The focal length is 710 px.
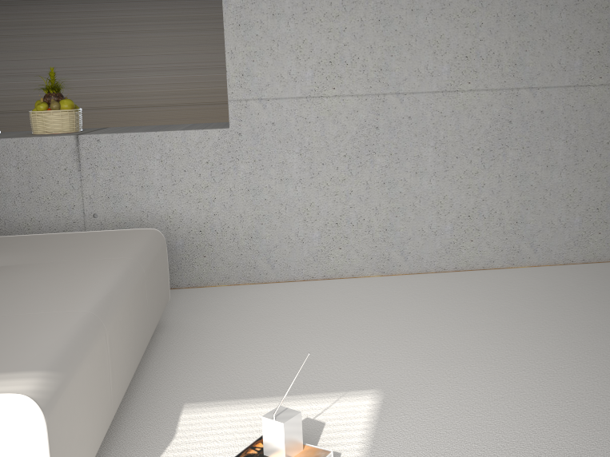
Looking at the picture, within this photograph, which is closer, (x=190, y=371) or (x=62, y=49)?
(x=190, y=371)

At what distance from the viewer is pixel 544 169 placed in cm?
459

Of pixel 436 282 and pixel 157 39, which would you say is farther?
pixel 157 39

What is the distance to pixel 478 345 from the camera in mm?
3386

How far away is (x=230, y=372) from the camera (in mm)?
3230

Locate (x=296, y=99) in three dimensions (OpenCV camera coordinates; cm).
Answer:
(-6, -82, 442)

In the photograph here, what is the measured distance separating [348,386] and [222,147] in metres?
1.98

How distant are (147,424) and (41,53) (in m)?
6.57

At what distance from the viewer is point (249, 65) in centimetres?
437

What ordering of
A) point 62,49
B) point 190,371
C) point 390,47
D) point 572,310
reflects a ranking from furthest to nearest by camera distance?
1. point 62,49
2. point 390,47
3. point 572,310
4. point 190,371

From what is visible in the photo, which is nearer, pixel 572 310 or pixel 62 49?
pixel 572 310

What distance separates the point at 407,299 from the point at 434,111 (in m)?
1.23

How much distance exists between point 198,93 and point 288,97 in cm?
420

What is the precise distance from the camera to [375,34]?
4366mm

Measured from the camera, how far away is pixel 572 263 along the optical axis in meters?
4.73

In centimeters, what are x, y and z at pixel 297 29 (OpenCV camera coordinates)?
(-5, -124, 434)

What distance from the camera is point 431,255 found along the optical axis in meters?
4.66

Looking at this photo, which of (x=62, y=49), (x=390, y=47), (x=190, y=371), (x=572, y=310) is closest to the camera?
(x=190, y=371)

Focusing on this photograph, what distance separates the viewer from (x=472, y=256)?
15.4 ft

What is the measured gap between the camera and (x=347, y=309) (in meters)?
4.02

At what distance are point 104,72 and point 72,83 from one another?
40cm

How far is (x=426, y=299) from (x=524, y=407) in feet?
4.67

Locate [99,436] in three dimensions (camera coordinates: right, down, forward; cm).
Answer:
(-66, 67, 238)
